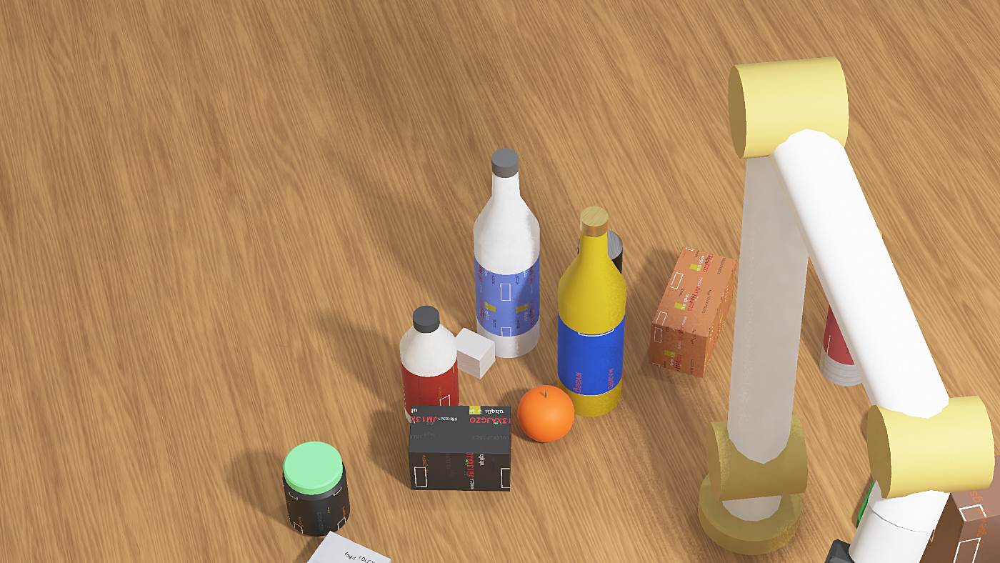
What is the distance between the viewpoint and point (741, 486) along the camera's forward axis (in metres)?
2.12

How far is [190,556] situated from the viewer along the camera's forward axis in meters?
2.21

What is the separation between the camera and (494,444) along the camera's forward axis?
2.22 meters

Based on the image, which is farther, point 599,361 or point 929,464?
point 599,361

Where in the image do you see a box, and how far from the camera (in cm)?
(460, 448), 221.6 cm

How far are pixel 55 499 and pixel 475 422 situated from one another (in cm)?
48.7

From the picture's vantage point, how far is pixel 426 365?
7.334ft

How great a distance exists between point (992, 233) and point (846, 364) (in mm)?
328

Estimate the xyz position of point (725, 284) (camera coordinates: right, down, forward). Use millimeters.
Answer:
(268, 4, 2367)

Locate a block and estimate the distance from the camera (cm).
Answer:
(474,353), 235.6 cm

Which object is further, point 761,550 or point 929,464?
point 761,550

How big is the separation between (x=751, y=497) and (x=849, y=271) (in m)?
0.43

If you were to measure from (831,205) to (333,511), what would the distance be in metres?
0.70

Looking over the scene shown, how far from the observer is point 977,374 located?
7.771 ft

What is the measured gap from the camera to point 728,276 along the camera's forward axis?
237.6 centimetres

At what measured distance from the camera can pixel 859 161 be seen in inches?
102.73

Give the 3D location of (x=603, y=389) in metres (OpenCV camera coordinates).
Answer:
(0.120, 0.124, 2.300)

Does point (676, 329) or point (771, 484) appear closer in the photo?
point (771, 484)

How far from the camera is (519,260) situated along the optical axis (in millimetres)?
2270
